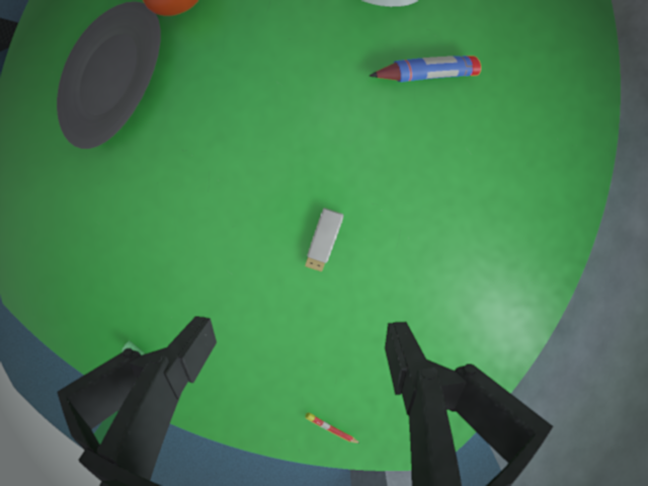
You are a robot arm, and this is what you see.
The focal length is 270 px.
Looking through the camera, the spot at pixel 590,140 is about 17.6 cm away.
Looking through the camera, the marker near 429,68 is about 15.7 cm away.
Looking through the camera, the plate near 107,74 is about 16.3 cm away.
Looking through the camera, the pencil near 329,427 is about 27.1 cm away.
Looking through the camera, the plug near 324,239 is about 20.3 cm away.
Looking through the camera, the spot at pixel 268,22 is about 16.2 cm away.
